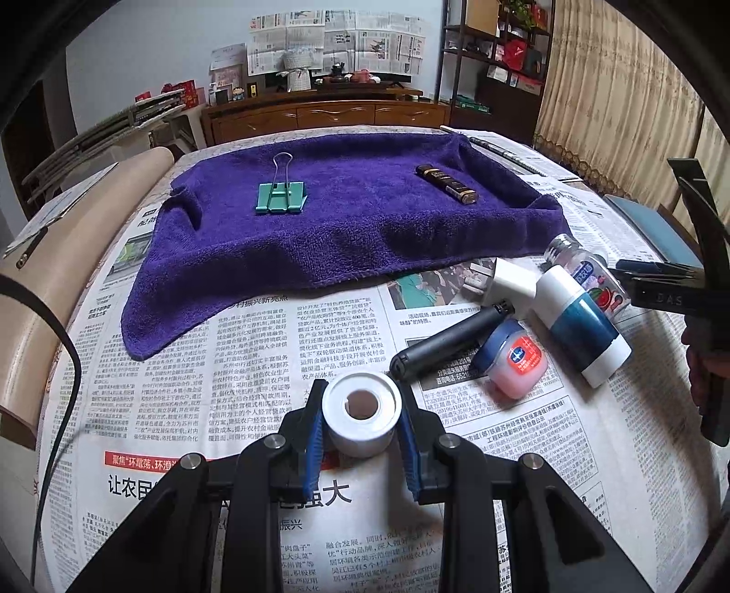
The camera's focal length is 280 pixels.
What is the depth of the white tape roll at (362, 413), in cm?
9.8
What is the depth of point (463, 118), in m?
1.792
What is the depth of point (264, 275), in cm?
15.5
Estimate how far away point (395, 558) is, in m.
0.081
